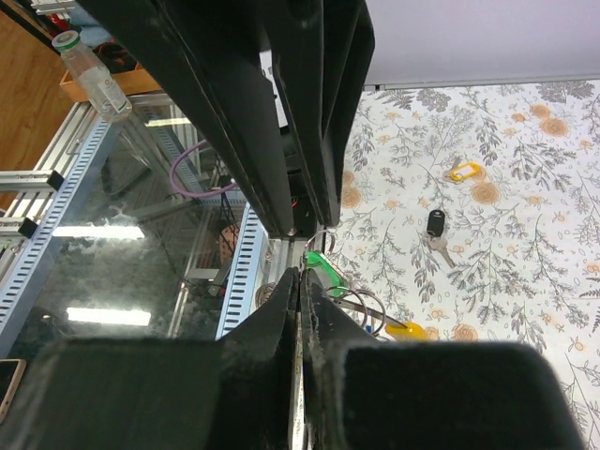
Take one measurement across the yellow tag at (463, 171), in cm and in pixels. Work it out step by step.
Physical span: about 4.9 cm
Edge pixels: (450, 178), (478, 165)
Apparent span = sqrt((478 - 450)^2 + (178 - 165)^2) = 31 px
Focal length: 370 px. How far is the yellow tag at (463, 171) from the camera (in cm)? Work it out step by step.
Depth = focal length * physical span / apparent span = 370 * 4.9 / 31 = 58.5 cm
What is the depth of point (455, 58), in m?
0.695
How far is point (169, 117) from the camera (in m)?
0.752
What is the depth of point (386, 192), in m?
0.567
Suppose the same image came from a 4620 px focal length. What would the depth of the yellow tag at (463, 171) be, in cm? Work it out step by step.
Depth = focal length * physical span / apparent span = 4620 * 4.9 / 31 = 730.3 cm
